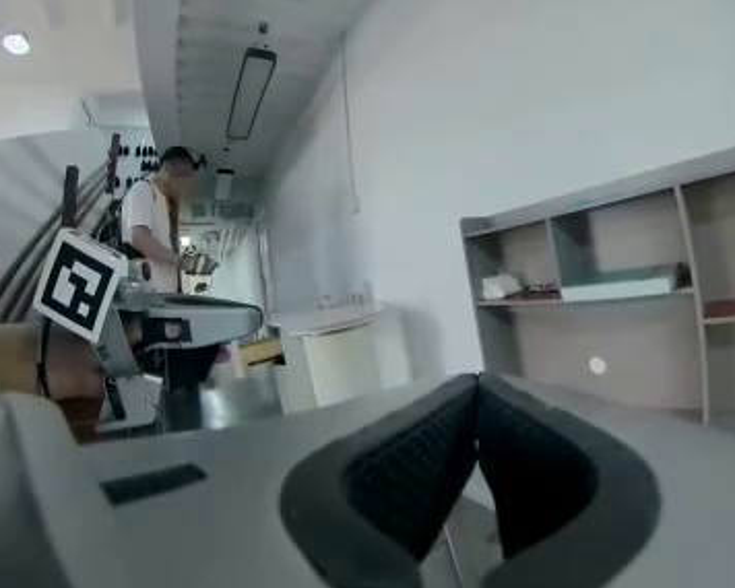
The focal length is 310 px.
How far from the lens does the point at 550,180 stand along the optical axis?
0.714 metres

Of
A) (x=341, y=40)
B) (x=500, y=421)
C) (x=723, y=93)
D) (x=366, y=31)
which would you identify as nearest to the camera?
(x=500, y=421)

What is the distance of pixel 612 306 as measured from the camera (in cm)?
63.4

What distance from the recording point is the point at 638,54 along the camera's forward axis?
39.5 cm

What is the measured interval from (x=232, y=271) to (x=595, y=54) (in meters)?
6.158

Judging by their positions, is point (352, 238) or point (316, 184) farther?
point (316, 184)

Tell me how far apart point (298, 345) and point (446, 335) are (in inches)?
29.63

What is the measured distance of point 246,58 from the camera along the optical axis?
154.0 cm

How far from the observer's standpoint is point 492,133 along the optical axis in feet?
2.817

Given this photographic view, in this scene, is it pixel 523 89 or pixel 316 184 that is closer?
pixel 523 89

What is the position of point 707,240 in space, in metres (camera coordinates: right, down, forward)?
(0.692, -0.077, 0.390)

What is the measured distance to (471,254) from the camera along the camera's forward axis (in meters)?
0.909

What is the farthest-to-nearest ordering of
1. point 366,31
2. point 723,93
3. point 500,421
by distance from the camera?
point 366,31
point 723,93
point 500,421

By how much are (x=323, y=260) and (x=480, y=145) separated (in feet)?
5.539

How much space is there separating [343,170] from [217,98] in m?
1.553

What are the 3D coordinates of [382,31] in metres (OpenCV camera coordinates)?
(-0.018, -1.375, 1.336)

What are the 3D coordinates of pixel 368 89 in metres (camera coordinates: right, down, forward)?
(-0.059, -1.103, 1.521)

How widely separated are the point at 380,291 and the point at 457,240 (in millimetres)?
673

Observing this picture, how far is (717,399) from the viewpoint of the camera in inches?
16.89

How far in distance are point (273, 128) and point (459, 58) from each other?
102.92 inches

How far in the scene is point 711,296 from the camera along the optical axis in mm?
407

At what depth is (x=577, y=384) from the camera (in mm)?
775

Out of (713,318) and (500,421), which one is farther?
(713,318)
